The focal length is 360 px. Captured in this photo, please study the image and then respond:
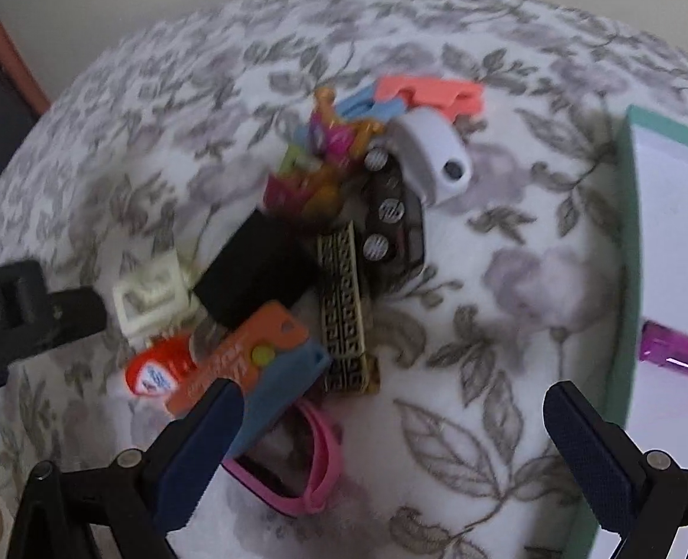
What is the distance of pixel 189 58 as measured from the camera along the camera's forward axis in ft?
1.154

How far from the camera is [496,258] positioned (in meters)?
0.167

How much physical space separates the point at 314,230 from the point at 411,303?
0.059 meters

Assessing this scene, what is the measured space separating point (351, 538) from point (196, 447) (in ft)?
0.308

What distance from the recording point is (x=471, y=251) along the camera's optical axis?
0.172 metres

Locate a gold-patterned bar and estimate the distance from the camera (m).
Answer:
(346,309), 0.156 m

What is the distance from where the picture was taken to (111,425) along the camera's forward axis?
17.7 cm

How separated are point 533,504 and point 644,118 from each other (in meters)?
0.230

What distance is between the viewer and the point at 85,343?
20.7 cm

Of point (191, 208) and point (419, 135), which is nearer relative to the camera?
point (419, 135)

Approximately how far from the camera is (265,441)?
0.156m

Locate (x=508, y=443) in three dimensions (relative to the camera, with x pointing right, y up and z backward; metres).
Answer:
(0.068, -0.070, -0.131)

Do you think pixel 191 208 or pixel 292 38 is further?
pixel 292 38

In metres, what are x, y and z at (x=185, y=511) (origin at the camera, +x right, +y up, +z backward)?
(-0.040, -0.055, -0.068)

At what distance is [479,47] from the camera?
24.2 cm

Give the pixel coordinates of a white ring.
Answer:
(431,155)

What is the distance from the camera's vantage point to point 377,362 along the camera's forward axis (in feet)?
0.512

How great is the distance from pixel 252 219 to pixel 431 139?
0.289ft

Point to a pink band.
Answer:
(302, 456)

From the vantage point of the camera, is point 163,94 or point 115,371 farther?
point 163,94
